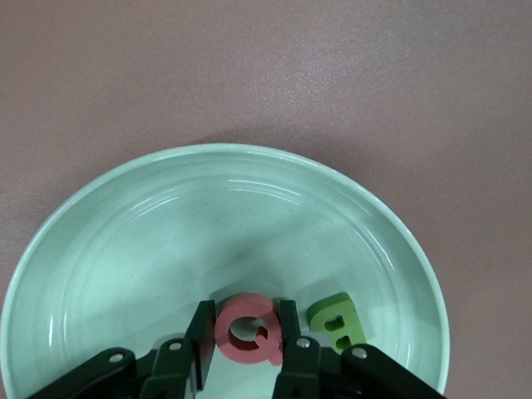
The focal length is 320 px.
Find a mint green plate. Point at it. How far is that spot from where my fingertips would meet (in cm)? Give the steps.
Where the fingertips would meet: pixel (246, 317), depth ≈ 16.4 cm
Mint green plate: pixel (184, 226), depth ≈ 15.1 cm
Forward = object depth - fingertip depth = 15.1 - 16.4 = -1.3 cm
Right of the fingertips ≈ -2.9 cm
Down from the fingertips ≈ -4.8 cm
Distance = √(forward² + right² + down²) = √((-1.3)² + (-2.9)² + (-4.8)²) = 5.8 cm
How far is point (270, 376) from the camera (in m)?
0.17
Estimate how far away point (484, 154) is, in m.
0.15
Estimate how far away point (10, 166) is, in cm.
15.0
